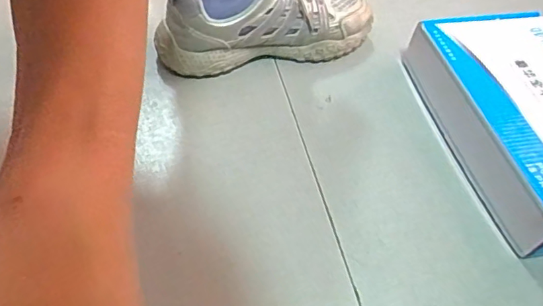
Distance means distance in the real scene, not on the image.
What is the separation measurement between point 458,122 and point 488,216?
0.295 feet

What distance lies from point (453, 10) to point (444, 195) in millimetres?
307

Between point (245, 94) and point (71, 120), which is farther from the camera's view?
point (245, 94)

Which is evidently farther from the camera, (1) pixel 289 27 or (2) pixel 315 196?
(1) pixel 289 27

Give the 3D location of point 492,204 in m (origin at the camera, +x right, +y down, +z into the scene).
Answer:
(0.195, 0.045, 0.457)

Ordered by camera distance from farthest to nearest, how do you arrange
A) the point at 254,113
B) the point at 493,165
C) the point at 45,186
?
the point at 254,113, the point at 493,165, the point at 45,186

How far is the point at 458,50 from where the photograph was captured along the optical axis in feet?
1.625

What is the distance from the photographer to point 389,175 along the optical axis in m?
0.479

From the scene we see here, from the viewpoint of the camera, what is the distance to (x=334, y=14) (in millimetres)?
525

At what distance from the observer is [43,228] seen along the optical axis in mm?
134

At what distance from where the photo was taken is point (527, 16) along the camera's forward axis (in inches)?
21.36

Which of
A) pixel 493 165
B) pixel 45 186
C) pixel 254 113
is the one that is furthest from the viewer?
pixel 254 113

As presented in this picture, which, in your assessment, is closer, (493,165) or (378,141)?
(493,165)

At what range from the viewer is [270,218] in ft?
1.423

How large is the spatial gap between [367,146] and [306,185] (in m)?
0.083

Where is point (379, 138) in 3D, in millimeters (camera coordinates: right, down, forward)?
(108, -15, 507)

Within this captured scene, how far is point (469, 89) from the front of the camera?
47.0cm

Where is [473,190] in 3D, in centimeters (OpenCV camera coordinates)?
(18.7, 3.4, 47.5)

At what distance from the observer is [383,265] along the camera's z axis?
16.51 inches

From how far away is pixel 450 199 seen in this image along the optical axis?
474 mm

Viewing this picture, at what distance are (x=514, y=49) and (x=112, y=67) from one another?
1.610 ft

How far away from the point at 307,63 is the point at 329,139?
0.335 feet

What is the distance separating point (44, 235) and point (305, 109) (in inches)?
15.69
